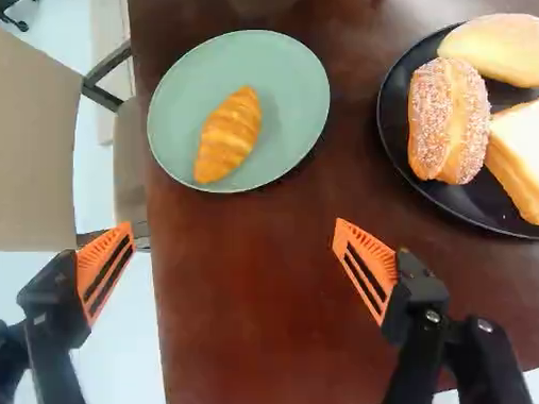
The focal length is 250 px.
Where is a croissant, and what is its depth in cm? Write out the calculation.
Pixel: (229, 135)
Endpoints: (213, 181), (245, 86)
Size in pixels = sqrt((245 - 213)^2 + (181 - 86)^2) = 100 px
True size: about 13.3 cm
Distance from the camera = focal length * true size / size in pixels = 250 * 13.3 / 100 = 33.2 cm
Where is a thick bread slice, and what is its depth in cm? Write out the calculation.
Pixel: (515, 50)
Endpoints: (500, 14), (500, 80)
Size in pixels = 80 - 14 = 66 px
True size: about 6.5 cm
Distance from the camera = focal length * true size / size in pixels = 250 * 6.5 / 66 = 24.6 cm
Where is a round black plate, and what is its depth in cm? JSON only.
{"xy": [479, 202], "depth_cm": 25.1}
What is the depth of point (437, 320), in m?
0.102
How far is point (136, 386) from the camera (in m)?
0.962
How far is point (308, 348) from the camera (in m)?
0.251
